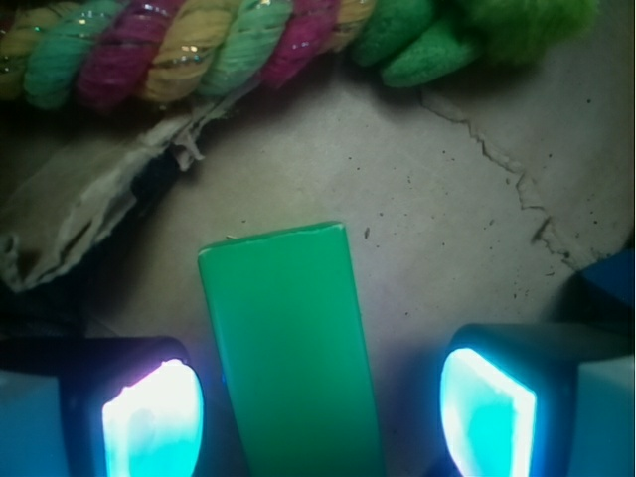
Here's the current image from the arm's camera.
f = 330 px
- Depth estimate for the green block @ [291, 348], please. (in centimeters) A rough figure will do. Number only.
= 9
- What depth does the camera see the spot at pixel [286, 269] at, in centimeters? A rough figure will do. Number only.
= 9
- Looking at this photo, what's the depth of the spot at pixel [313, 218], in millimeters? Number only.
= 106
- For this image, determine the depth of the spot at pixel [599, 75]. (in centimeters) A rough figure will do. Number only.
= 11
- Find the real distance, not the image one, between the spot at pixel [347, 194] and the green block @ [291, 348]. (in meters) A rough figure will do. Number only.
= 0.05
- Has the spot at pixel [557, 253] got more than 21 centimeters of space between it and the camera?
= No
